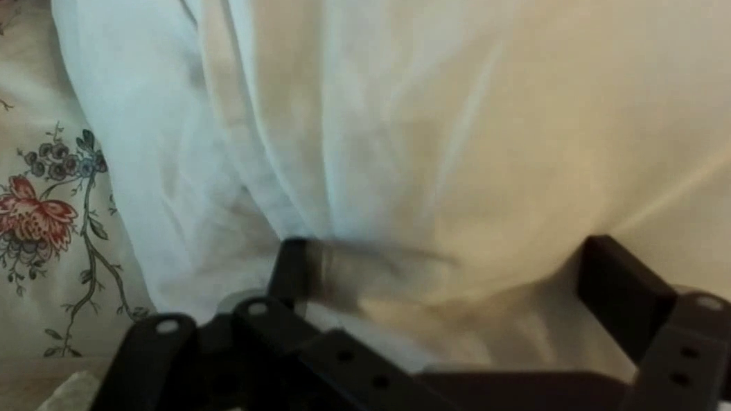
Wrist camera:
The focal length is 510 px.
depth to point (504, 95) (millimetres): 132
spatial distance point (310, 117) to point (379, 21) (millimetres): 31
point (366, 261) z-depth (millimetres): 145
depth reading for point (310, 117) (millimetres): 138
point (390, 309)–point (27, 186) distance (millimetres): 169
